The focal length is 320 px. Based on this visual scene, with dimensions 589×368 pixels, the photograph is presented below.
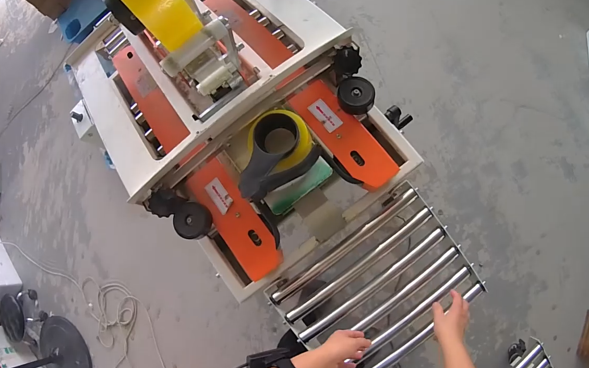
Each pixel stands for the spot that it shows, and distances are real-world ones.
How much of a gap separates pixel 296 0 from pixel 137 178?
0.490 meters

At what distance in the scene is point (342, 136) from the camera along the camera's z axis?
2.130 ft

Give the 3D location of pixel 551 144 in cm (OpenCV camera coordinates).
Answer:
(120.4, -23.7, 115.1)

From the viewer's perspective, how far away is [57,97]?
1559mm

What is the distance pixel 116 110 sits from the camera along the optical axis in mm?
616

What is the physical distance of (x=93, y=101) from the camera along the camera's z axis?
634 mm

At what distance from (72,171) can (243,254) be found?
4.537 feet

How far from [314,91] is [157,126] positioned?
1.250ft

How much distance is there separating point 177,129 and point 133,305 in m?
0.962

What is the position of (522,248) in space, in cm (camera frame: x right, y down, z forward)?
(97.0, 23.9, 109.3)

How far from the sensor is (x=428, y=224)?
66.1 cm

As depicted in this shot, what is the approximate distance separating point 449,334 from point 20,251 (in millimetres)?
2149

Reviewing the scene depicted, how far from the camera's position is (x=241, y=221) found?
63.9 cm

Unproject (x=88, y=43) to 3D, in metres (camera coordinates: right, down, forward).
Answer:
(-0.557, -0.409, 0.693)

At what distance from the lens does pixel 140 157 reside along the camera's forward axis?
1.893 feet

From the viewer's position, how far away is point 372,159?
0.636 meters

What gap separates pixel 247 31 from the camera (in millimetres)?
721

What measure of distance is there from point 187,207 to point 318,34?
0.431 metres
